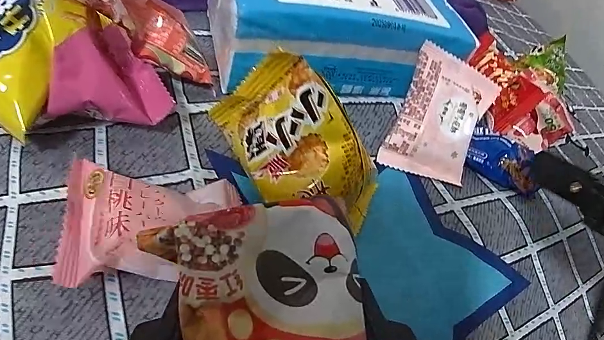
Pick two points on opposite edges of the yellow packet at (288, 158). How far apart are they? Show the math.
Actual size ≈ 4.4 cm
Endpoints: (254, 181), (348, 120)
Size in pixels = √((348 − 254)² + (181 − 120)²) = 112 px
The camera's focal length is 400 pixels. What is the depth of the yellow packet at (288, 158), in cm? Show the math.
Depth = focal length × actual size ÷ size in pixels = 400 × 4.4 ÷ 112 = 15.7 cm
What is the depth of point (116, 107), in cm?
16.0
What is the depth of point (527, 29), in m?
0.434
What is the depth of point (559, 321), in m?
0.171
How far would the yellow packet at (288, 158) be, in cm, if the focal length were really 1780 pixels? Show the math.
Depth = focal length × actual size ÷ size in pixels = 1780 × 4.4 ÷ 112 = 69.9 cm
